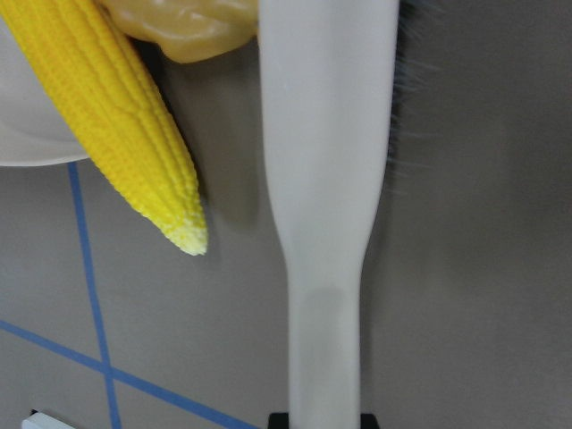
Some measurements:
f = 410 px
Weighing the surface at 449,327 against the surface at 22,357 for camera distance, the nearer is the surface at 449,327.
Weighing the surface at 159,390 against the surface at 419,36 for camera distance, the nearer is the surface at 419,36.
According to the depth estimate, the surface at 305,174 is 0.136 m from the camera.
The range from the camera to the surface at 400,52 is 0.158 m.
